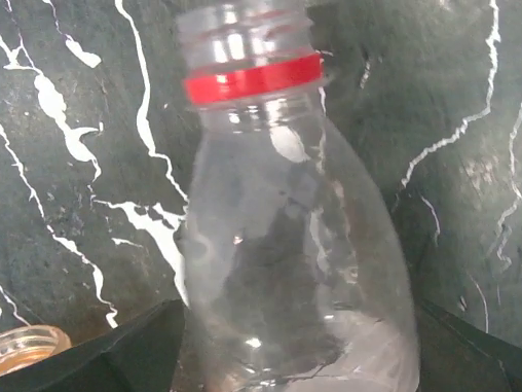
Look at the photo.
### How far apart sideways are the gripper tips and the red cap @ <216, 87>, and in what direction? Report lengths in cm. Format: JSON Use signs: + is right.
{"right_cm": -1.8}

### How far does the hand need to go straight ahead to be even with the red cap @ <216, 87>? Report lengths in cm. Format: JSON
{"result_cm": 1.7}

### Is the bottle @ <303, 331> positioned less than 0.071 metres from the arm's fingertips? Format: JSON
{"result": true}

